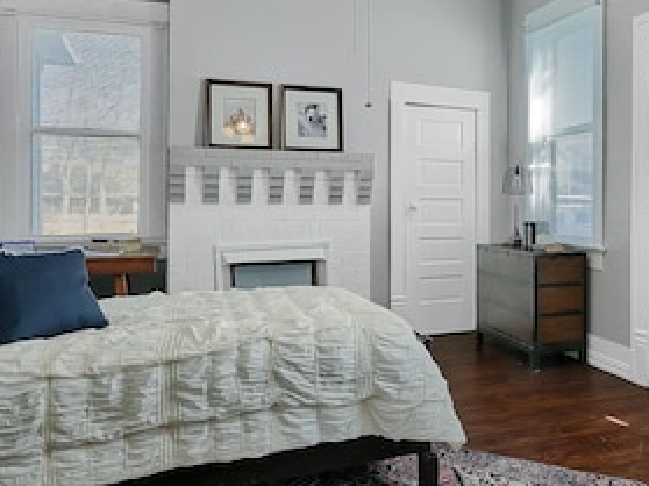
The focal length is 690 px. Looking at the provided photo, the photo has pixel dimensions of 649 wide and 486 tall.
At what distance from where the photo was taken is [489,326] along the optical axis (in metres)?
4.95

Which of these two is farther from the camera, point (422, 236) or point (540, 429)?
point (422, 236)

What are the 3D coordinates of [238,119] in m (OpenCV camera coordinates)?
(-0.55, -0.85, 4.94)

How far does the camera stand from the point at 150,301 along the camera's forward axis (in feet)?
11.1

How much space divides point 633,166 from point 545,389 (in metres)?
1.42

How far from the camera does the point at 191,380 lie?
7.84ft

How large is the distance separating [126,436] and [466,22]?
13.6ft

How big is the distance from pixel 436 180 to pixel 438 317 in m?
1.07

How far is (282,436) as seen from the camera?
2451 millimetres

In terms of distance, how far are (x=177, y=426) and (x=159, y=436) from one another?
0.06 m

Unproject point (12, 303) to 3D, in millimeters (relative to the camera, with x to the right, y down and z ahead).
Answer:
(-1014, 196, 2641)

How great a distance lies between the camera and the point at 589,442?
2.98 metres

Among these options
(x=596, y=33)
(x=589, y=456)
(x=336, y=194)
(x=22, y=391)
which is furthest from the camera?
(x=336, y=194)

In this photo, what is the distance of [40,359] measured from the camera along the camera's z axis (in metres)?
2.37

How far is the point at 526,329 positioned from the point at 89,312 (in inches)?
107

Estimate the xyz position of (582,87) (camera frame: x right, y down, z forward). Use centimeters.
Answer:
(173, -105, 436)

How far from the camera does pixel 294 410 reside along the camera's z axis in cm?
246

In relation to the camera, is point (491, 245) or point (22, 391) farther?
point (491, 245)

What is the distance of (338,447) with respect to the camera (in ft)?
8.35

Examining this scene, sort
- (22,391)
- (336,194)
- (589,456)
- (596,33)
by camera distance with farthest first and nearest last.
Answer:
1. (336,194)
2. (596,33)
3. (589,456)
4. (22,391)

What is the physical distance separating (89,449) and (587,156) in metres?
3.37

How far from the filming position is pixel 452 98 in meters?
5.30

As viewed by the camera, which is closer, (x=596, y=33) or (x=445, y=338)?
(x=596, y=33)
